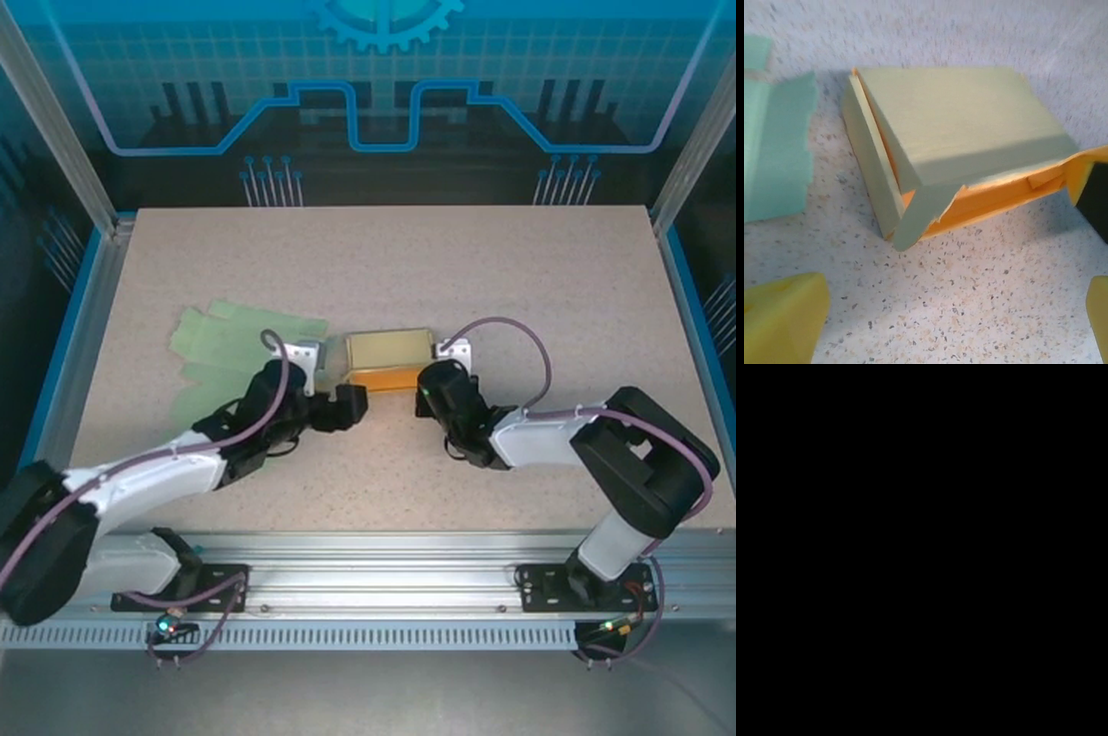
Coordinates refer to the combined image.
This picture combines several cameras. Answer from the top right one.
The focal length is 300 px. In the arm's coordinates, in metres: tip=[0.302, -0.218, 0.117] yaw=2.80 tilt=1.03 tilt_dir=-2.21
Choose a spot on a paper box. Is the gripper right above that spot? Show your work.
Paper box: at (953, 144)
Spot straight below the gripper: (881, 311)
Offset right in the picture ≈ 0.018 m
Offset up in the picture ≈ 0.088 m
Picture right, in the arm's axes = (cos(yaw), sin(yaw)) = (cos(2.80), sin(2.80)) = (-0.942, 0.335)
Picture up, in the arm's axes = (-sin(yaw), cos(yaw)) = (-0.335, -0.942)
Move = offset right * picture right + offset up * picture up = 0.018 * (-0.942, 0.335) + 0.088 * (-0.335, -0.942) = (-0.046, -0.077) m
Goal = tip + move = (0.302, -0.218) + (-0.046, -0.077) = (0.256, -0.295) m
Length of the move = sqrt((-0.046)^2 + (-0.077)^2) = 0.090 m
Lined up (within 0.02 m)? 0.090 >= 0.02, so no
